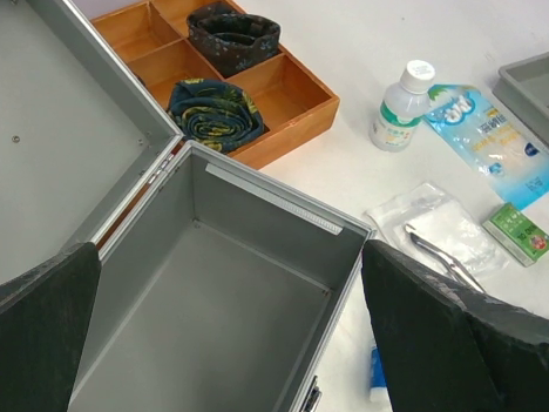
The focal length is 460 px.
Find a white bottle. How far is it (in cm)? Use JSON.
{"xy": [406, 103], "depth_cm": 45.7}
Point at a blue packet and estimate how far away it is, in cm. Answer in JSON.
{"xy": [521, 171], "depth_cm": 49.5}
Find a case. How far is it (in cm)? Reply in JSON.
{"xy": [9, 142], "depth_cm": 30.3}
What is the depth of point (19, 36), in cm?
31.1
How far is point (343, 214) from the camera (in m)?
0.327
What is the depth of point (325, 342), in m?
0.282
